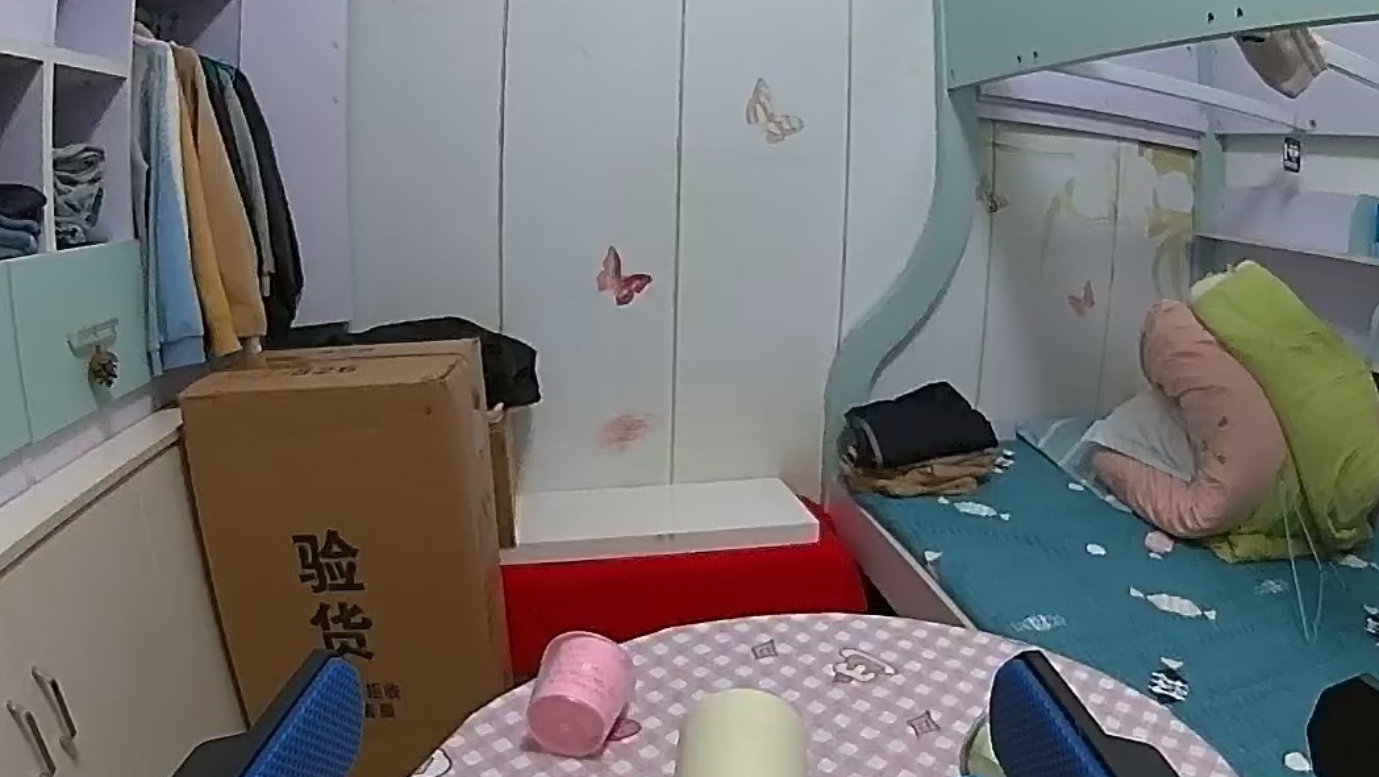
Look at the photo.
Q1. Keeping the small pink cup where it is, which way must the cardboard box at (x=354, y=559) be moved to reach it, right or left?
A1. Right.

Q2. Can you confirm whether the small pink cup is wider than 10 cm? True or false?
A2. False.

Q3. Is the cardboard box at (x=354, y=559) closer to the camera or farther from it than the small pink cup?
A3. Farther.

